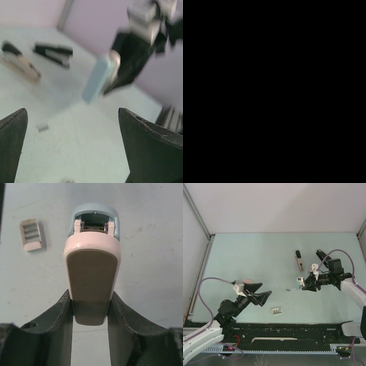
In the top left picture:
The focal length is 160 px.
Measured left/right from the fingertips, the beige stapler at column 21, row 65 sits 152 millimeters to the left.
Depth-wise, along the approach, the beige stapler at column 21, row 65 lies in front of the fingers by 280 millimeters.
